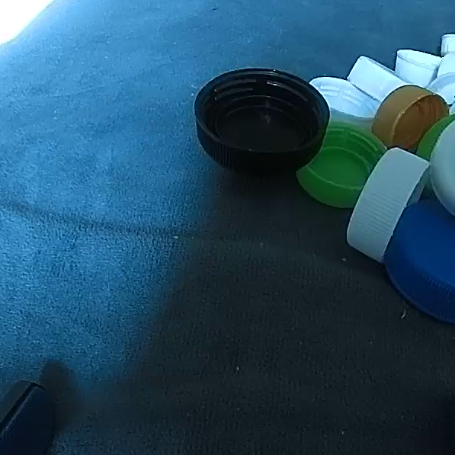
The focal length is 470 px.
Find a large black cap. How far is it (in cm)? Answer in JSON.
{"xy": [261, 120], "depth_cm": 14.0}
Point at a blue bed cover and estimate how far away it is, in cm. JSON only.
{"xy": [17, 197], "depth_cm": 14.9}
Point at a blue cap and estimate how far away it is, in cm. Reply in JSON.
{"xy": [452, 262], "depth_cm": 11.6}
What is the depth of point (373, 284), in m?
0.126
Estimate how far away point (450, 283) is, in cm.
11.3
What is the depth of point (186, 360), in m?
0.113
